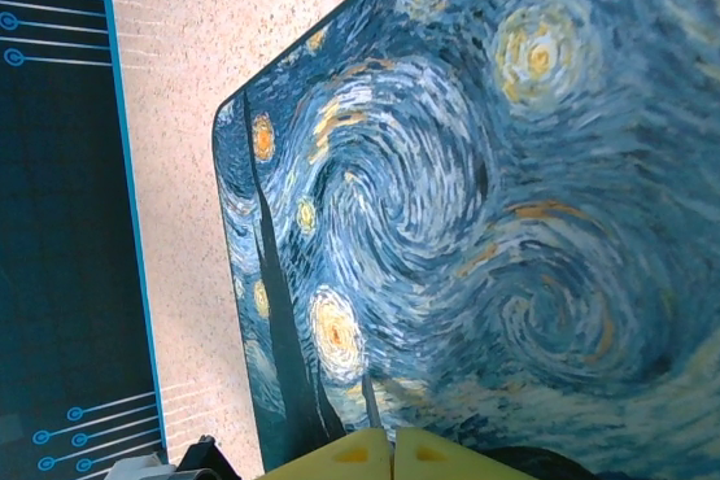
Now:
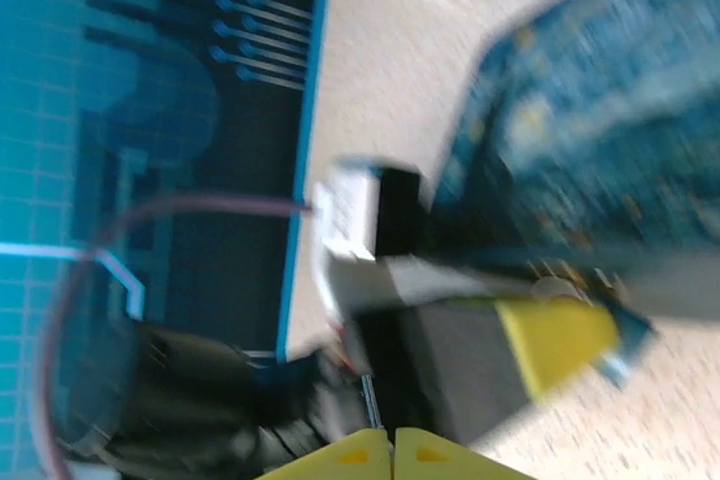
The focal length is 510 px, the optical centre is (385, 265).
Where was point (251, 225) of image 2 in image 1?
[81, 252]
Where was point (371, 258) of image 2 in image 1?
out of view
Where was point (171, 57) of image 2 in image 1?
out of view
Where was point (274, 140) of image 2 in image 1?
[85, 140]
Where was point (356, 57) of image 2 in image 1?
[151, 30]
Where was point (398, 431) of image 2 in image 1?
on the gripper
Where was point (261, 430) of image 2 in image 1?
out of view
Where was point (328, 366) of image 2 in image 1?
moved
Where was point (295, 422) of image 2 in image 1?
out of view
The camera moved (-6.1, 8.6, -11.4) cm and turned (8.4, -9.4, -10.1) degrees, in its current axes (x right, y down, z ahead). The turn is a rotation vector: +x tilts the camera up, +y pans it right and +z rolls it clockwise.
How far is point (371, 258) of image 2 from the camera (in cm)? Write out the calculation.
Match in image 1: out of view, so can't triangulate
Depth by eye ≈ 20.9 cm
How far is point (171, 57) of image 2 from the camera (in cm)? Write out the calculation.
Match in image 1: out of view, so can't triangulate
Depth by eye ≈ 71.2 cm
